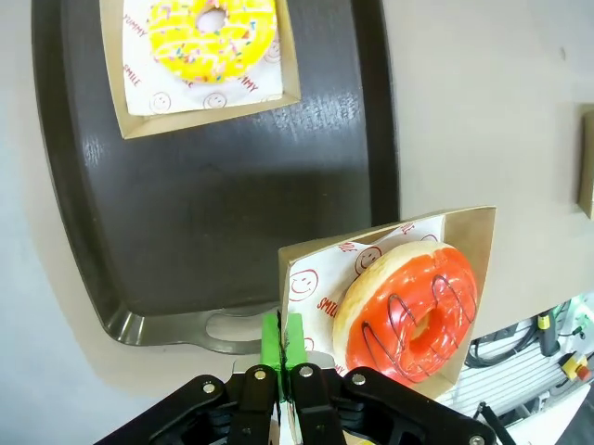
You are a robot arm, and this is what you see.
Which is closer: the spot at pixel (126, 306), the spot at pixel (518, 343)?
the spot at pixel (126, 306)

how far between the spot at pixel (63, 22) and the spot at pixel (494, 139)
432 mm

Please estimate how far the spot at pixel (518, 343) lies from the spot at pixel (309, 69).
730 mm

